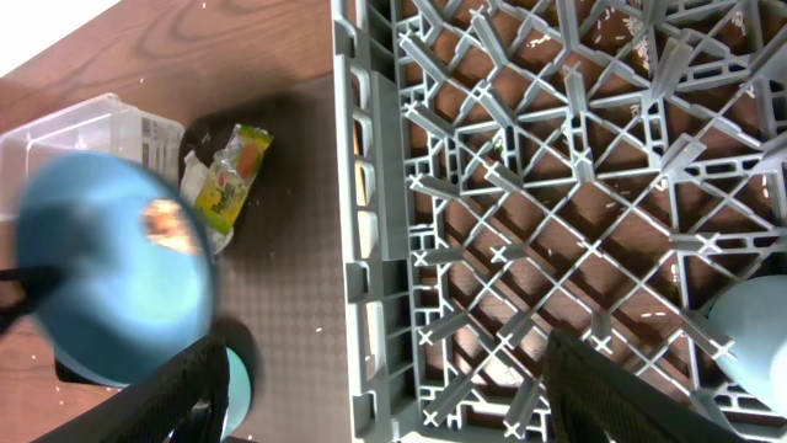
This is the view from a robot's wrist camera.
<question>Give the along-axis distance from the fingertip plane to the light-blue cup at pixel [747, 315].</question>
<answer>Along where the gripper points, the separation between its tips and the light-blue cup at pixel [747, 315] is 0.099 m.</answer>
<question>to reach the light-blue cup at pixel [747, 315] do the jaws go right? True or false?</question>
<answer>True.</answer>
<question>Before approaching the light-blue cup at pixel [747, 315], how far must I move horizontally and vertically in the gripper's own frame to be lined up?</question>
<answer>To center the light-blue cup at pixel [747, 315] on the tool axis, the gripper moves 0.189 m right and 0.062 m down.</answer>
